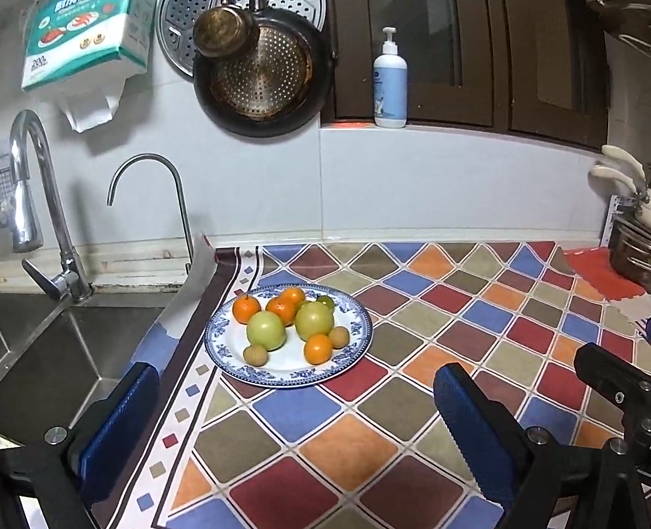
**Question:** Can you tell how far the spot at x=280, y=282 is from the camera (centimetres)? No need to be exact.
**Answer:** Roughly 57 cm from the viewpoint.

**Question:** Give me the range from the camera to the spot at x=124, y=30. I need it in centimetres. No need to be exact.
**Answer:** Roughly 34 cm from the viewpoint.

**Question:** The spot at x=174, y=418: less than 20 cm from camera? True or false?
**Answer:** false

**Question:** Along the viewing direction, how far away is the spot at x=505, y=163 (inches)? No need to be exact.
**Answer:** That's 23 in.

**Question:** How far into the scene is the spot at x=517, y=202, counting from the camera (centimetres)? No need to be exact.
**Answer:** Roughly 61 cm.

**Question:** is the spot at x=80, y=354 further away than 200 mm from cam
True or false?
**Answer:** true

